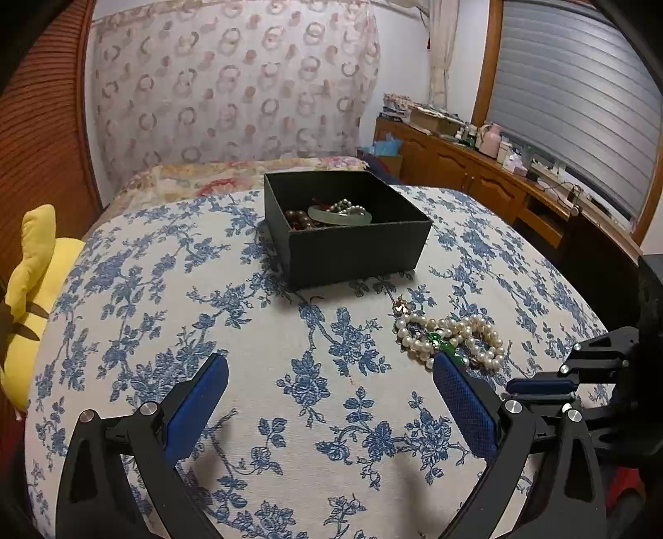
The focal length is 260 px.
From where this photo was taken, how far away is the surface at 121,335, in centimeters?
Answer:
14.8
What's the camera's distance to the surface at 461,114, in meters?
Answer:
1.562
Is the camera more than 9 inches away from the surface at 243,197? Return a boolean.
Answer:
true
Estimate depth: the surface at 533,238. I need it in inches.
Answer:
41.8
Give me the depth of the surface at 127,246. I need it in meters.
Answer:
0.228
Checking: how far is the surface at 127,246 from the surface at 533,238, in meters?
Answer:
1.597
